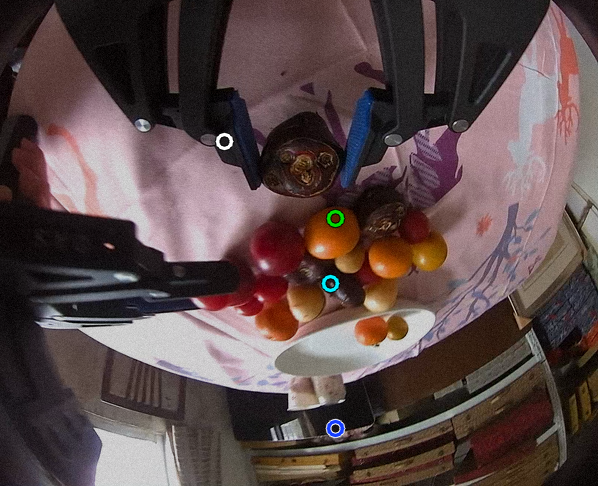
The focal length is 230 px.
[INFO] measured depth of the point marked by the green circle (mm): 149
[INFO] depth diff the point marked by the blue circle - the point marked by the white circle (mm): 798
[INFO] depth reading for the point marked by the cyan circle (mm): 195
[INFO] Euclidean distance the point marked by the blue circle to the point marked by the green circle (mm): 1231
